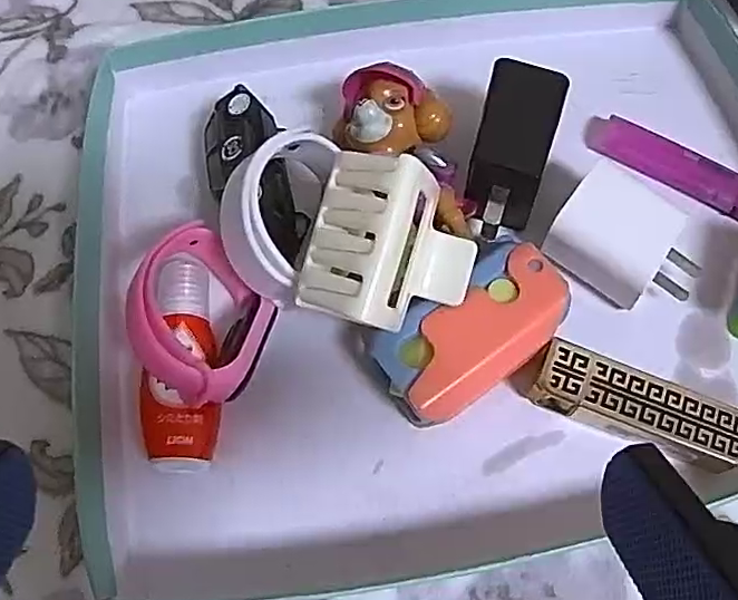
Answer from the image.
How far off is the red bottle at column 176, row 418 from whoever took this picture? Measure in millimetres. roughly 214 millimetres
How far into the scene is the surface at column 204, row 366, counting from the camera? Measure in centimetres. roughly 20.5 centimetres
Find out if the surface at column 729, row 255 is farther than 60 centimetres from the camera no
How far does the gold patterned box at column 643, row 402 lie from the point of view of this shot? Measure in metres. roughly 0.218 metres
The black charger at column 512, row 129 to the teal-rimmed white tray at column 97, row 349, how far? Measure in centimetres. roughly 16.8 centimetres
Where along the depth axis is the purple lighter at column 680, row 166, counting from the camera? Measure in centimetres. roughly 26.4 centimetres
